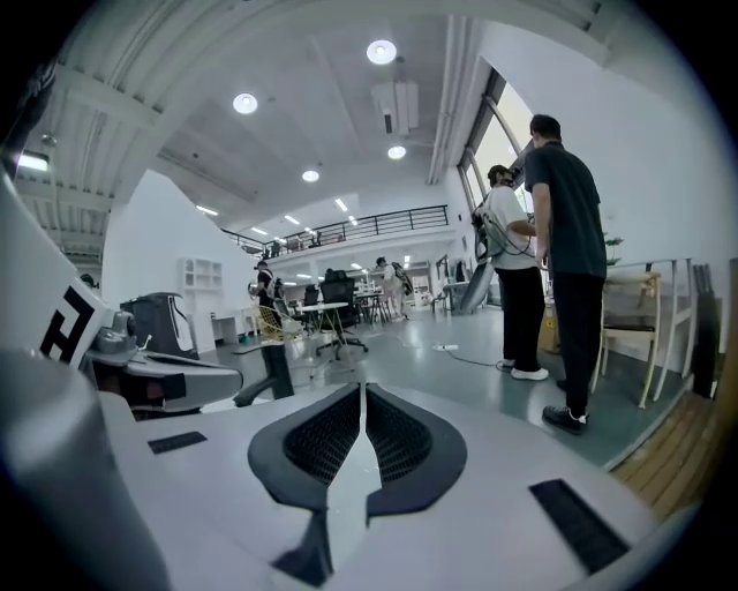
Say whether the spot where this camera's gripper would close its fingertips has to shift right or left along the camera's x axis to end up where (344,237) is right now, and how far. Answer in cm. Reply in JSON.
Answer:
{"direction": "left", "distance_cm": 82.2}

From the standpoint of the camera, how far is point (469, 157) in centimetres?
360.3

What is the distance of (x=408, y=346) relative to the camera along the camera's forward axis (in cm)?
215.9

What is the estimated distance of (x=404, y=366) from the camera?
5.253 feet

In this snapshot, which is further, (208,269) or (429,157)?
(429,157)

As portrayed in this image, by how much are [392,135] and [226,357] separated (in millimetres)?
6575

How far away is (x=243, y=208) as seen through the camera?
6.216m

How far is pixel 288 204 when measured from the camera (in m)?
6.196

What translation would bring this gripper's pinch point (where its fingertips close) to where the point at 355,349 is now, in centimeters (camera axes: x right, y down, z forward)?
(-14.2, 65.8, 223.0)

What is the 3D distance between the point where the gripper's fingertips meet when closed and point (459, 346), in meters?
2.130

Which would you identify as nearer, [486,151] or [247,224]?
[486,151]

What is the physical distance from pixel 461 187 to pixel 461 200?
17.74 inches

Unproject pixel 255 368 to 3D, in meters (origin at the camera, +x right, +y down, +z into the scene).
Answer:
(-1.341, 0.862, 1.814)

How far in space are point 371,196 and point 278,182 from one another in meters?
3.581

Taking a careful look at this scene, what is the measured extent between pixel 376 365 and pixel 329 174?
21.778 feet

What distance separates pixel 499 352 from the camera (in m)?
1.474

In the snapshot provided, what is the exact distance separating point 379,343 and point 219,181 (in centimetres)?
758.7

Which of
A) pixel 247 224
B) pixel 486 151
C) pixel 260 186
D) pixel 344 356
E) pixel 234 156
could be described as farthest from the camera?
pixel 247 224

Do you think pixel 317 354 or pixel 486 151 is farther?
pixel 486 151

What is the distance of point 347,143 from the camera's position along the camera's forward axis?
14.065 feet

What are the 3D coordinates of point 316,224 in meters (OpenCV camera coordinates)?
(-2.069, -3.015, 6.765)

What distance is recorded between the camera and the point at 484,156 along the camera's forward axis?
2978mm

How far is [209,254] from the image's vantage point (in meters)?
3.088

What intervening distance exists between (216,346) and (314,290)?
8.049 feet

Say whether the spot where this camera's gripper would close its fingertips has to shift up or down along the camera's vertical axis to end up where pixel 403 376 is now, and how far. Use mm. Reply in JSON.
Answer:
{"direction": "down", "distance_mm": 628}

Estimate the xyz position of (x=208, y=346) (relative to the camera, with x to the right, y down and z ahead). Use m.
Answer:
(-2.958, 0.924, 2.529)

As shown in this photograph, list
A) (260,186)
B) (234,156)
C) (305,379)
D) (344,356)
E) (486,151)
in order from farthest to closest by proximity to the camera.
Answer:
(260,186) > (234,156) > (486,151) > (344,356) > (305,379)
